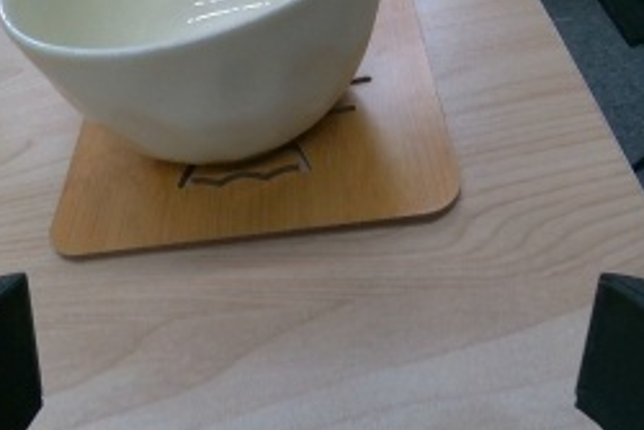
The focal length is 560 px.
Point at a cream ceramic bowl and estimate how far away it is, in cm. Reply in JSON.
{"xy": [197, 45], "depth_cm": 13.3}
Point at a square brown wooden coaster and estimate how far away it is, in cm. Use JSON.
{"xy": [367, 171], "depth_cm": 18.4}
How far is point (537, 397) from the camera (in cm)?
13.5
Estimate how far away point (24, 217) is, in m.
0.213
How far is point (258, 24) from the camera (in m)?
0.133
